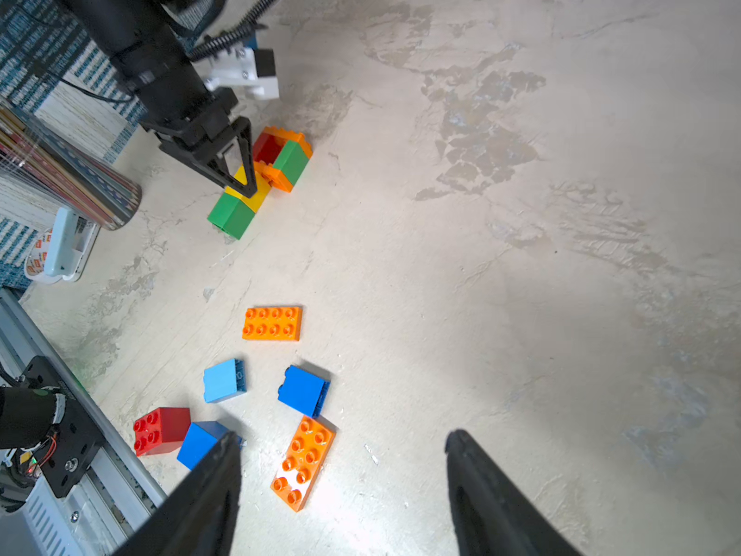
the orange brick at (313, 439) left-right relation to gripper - left
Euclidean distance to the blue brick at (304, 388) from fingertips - 20 cm
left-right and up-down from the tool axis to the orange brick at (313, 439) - left by 3 cm; down by 15 cm
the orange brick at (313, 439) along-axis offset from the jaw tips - 12 cm
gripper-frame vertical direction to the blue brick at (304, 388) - down
